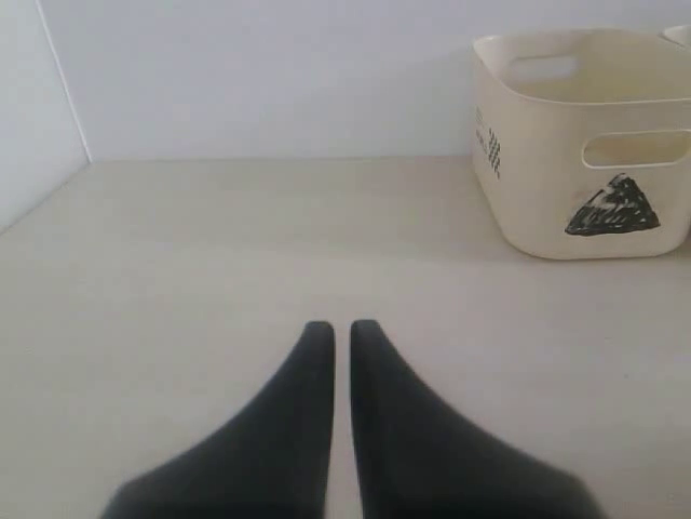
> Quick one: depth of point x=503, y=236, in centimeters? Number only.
49.4
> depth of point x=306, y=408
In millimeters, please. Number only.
78
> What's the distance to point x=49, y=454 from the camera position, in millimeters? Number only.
318
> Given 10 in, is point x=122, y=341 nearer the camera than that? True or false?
false
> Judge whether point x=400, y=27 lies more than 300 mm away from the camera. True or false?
true
